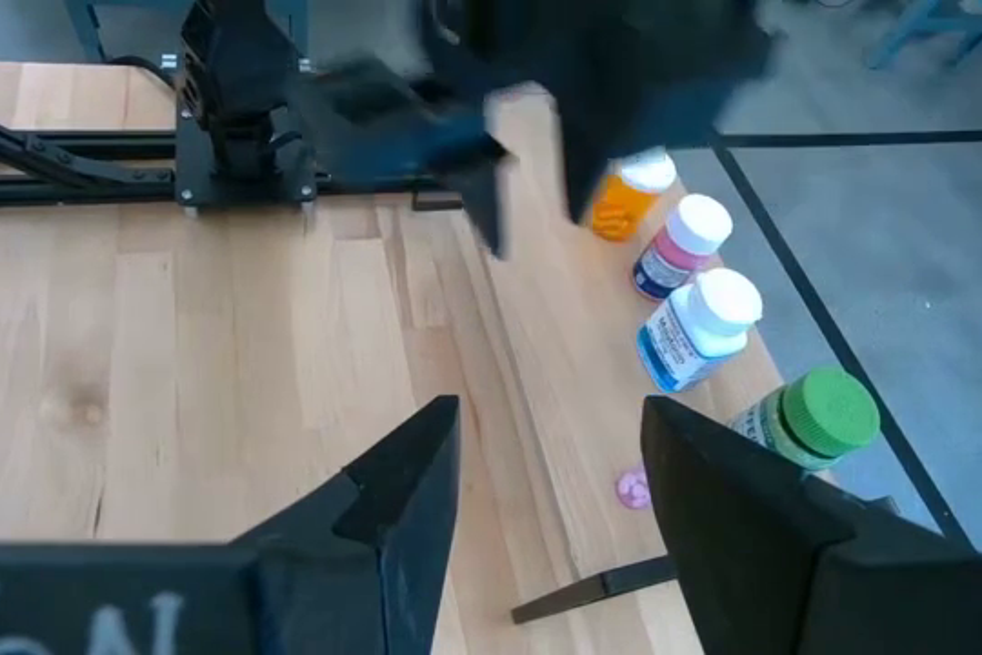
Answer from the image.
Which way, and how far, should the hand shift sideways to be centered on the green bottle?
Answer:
Right 15.1 centimetres.
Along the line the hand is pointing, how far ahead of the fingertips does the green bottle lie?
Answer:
16.2 centimetres.
